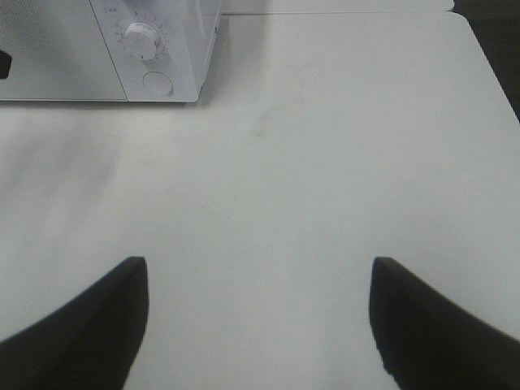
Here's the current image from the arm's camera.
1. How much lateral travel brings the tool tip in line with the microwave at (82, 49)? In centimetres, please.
20 cm left
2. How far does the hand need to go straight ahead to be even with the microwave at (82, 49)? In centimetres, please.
40 cm
